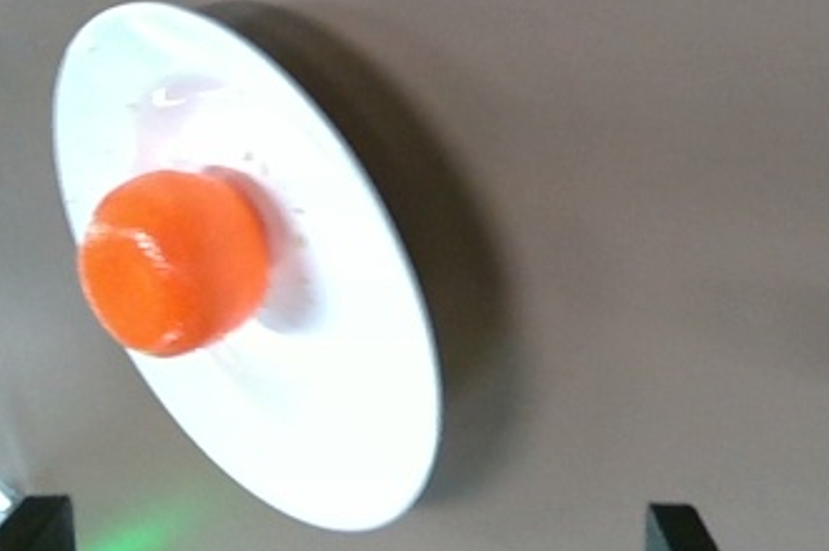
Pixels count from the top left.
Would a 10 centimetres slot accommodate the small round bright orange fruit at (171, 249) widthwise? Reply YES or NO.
YES

